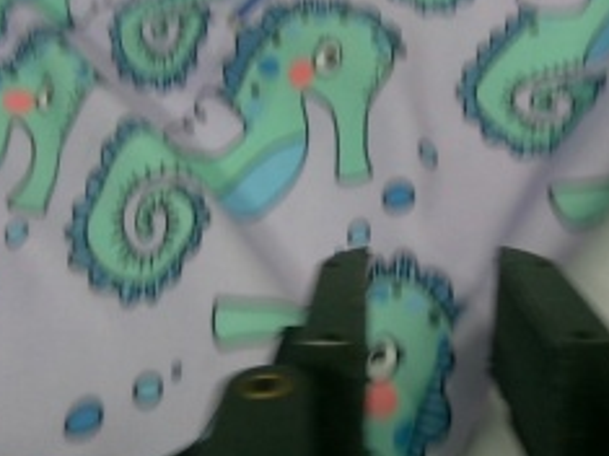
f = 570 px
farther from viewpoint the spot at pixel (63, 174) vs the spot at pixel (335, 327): the spot at pixel (63, 174)
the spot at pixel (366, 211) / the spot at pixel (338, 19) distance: 2.6 in
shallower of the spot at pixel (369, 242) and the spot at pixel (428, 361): the spot at pixel (428, 361)
